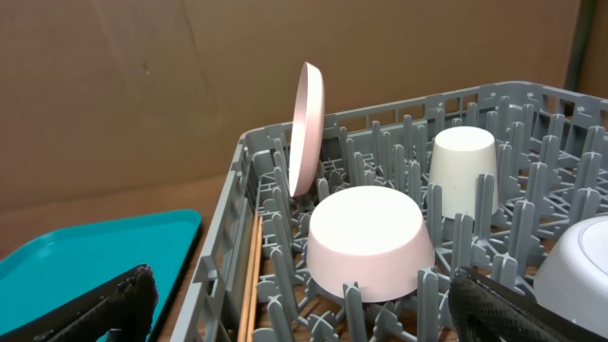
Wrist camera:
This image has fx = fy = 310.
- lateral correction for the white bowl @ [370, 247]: Right.
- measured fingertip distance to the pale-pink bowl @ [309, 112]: 0.265m.
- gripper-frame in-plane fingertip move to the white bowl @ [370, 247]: Right 0.053m / down 0.083m.
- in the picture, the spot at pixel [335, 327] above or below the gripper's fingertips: Below.
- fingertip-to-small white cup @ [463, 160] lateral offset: Right 0.163m.
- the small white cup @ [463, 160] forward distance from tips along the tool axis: 0.217m.
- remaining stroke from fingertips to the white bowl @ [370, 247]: 0.121m.
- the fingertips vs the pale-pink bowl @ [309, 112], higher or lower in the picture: Lower.
